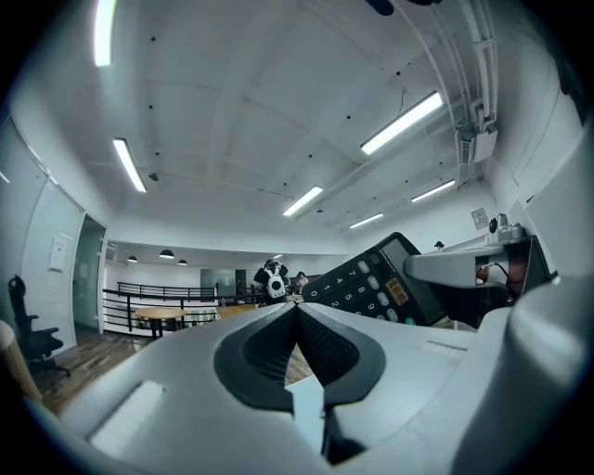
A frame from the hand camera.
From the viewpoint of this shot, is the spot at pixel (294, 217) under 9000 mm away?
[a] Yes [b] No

[a] Yes

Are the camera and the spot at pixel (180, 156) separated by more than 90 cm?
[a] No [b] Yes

[b] Yes

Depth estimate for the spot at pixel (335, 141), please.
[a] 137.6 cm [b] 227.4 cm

[b] 227.4 cm

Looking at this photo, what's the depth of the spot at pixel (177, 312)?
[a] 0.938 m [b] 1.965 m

[b] 1.965 m

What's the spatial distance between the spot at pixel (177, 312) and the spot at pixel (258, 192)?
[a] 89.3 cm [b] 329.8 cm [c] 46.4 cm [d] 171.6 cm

[b] 329.8 cm

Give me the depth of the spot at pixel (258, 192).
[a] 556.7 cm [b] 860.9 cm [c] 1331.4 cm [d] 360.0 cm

[d] 360.0 cm

